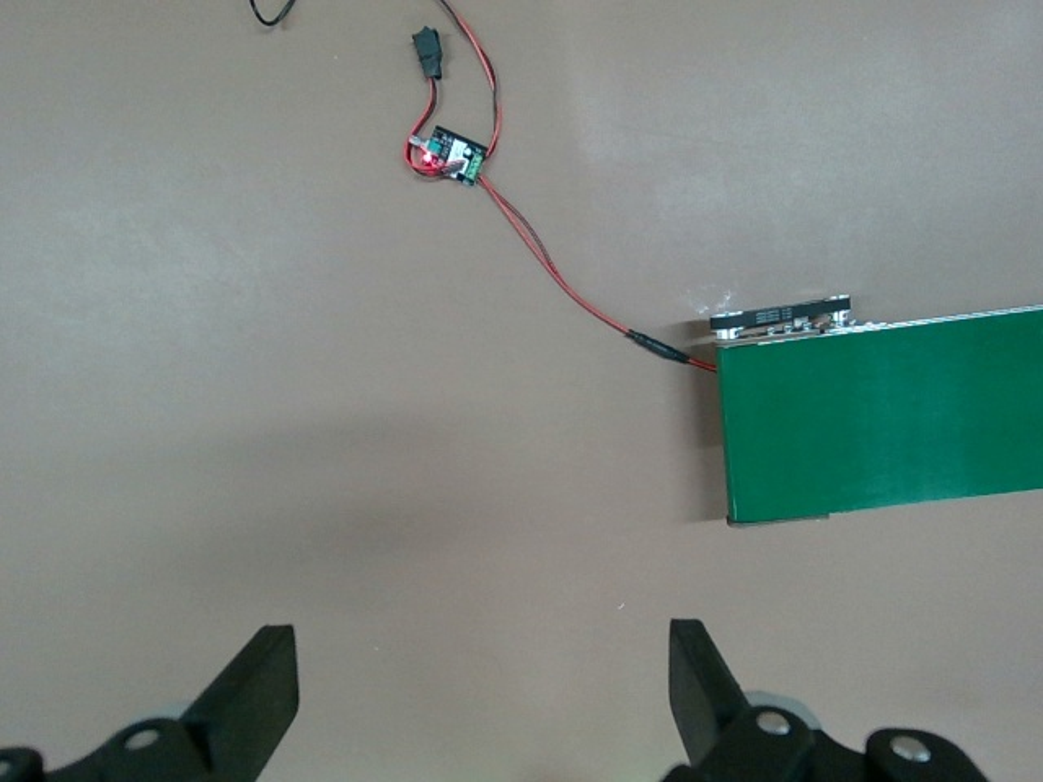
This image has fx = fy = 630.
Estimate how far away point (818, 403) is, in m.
0.51
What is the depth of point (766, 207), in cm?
54.9
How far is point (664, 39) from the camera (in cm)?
52.9
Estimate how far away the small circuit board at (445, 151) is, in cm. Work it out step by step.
Physical size ≈ 5.0 cm
Opposite edges: (426, 143), (479, 167)
Size in pixels = sqrt((479 - 426)^2 + (167 - 143)^2) = 58 px
Depth = focal length * physical size / size in pixels = 630 * 5.0 / 58 = 54.3 cm
